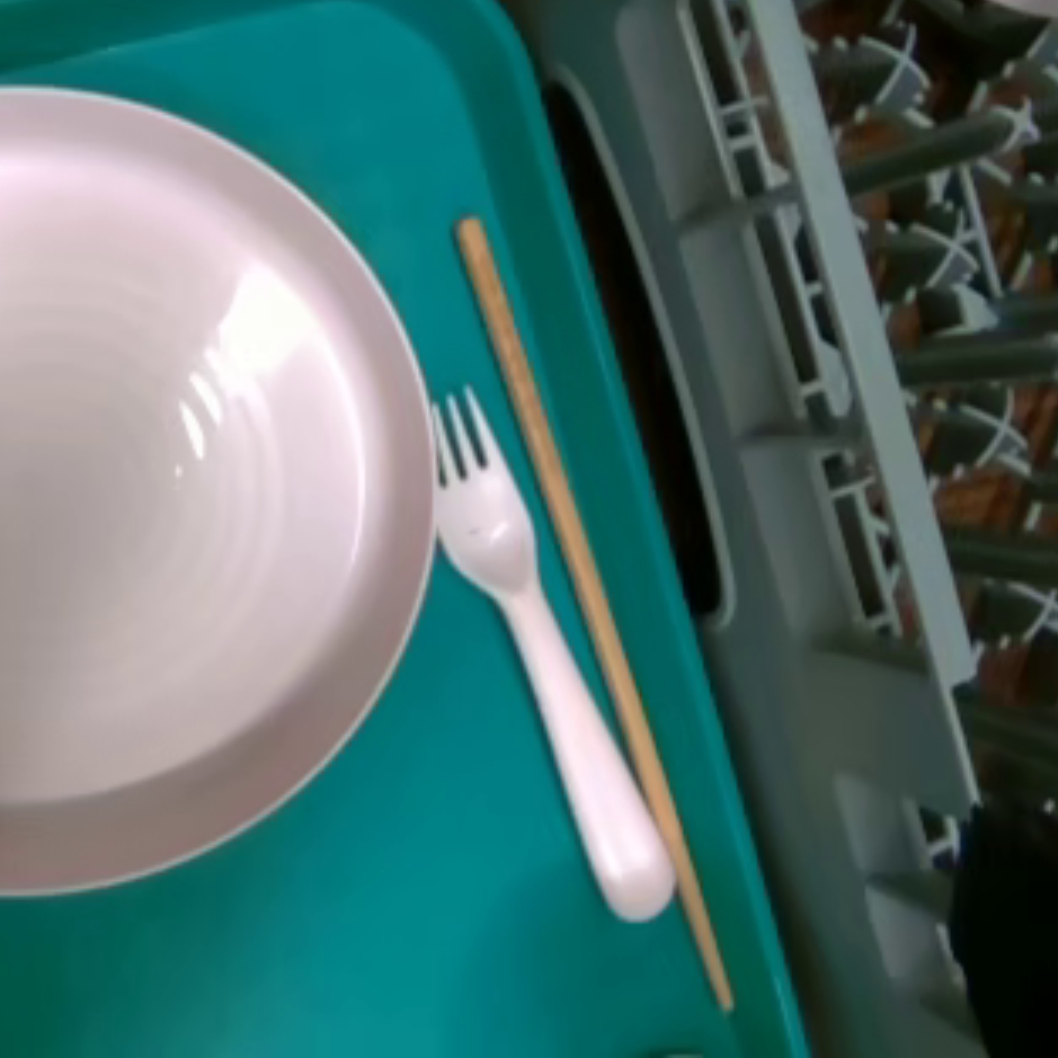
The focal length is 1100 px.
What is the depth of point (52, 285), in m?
0.266
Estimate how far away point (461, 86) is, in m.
0.293
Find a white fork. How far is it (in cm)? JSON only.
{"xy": [481, 515], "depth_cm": 29.2}
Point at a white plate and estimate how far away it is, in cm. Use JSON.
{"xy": [8, 464], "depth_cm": 26.5}
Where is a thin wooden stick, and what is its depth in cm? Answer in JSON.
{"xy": [481, 265], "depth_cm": 29.3}
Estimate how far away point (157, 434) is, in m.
0.274
